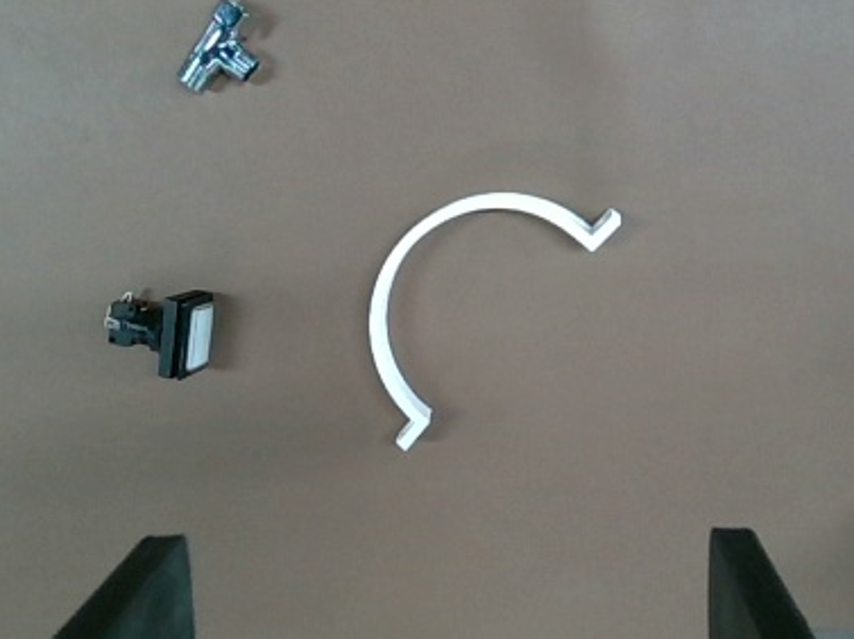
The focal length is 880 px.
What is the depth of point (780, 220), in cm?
55.2
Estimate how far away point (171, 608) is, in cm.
14.2
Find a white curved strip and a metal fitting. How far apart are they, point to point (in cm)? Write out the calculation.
White curved strip: at (590, 236), depth ≈ 53.7 cm
Metal fitting: at (218, 50), depth ≈ 52.8 cm
Offset in the image plane ≈ 25.1 cm
Depth offset = 53.7 − 52.8 = 0.9 cm
Straight-line distance = √(offset in the image plane² + depth offset²) = √(25.1² + 0.9²) = 25.1 cm
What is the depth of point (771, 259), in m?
0.554
